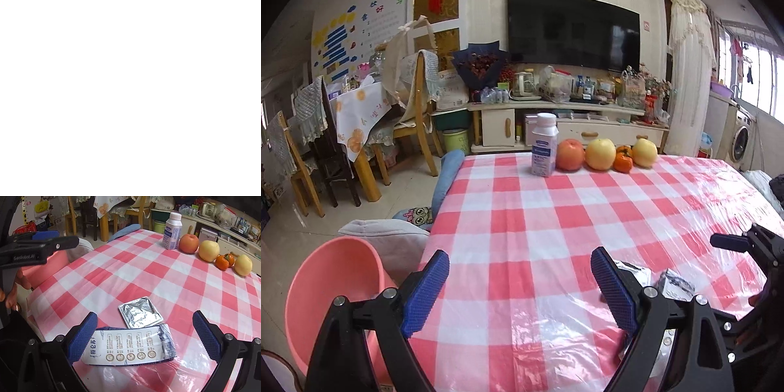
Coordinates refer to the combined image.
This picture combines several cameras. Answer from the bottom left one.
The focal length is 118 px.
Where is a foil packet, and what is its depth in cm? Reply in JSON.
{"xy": [140, 312], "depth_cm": 20.5}
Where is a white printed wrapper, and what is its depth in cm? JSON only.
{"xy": [129, 346], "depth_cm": 14.3}
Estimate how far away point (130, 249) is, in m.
0.397
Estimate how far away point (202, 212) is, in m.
1.106
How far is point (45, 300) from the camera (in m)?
0.202
